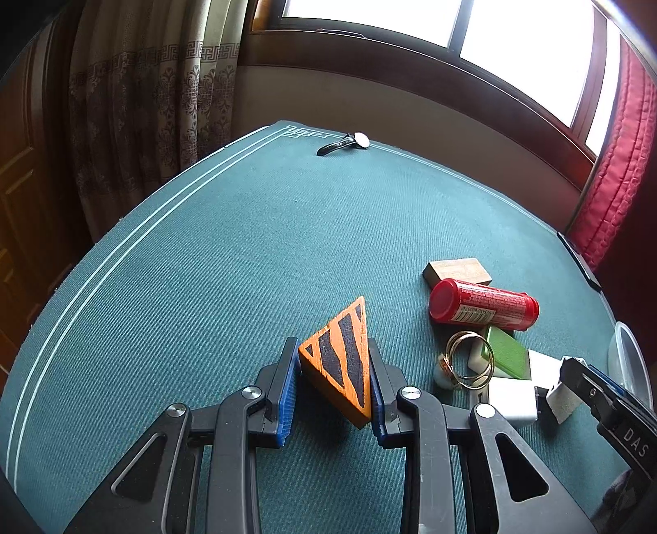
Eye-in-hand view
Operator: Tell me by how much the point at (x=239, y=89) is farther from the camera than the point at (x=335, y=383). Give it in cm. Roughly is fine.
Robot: 44 cm
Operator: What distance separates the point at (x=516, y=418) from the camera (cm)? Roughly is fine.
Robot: 10 cm
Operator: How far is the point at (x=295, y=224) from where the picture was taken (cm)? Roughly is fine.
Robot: 20 cm
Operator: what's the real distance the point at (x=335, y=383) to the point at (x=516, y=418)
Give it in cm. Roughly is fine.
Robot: 11 cm
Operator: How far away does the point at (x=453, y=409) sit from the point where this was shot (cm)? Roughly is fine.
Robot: 7 cm
